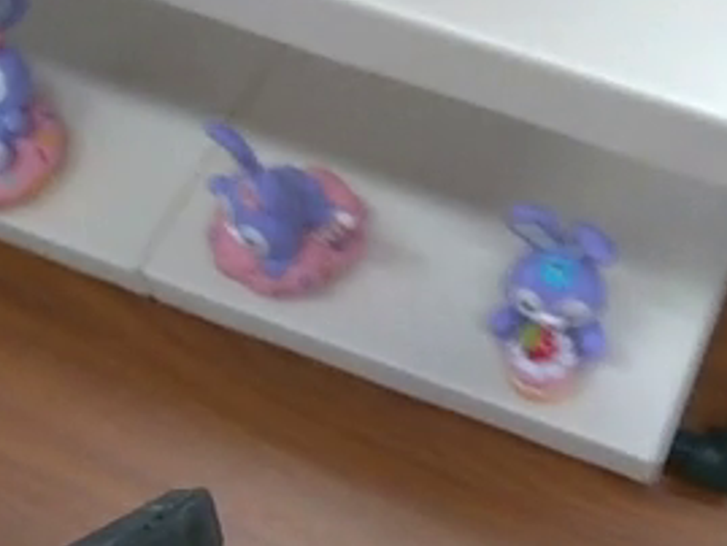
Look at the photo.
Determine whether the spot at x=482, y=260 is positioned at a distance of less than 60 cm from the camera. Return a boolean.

true

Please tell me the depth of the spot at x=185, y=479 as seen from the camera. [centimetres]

I'd estimate 44.1 cm.

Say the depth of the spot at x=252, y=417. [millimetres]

Maybe 450 mm.

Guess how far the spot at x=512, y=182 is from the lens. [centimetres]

About 45.9 cm.

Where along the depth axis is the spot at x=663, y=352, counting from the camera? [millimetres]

Somewhere near 409 mm.

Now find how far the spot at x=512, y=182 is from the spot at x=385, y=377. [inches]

My estimate is 4.0 in.

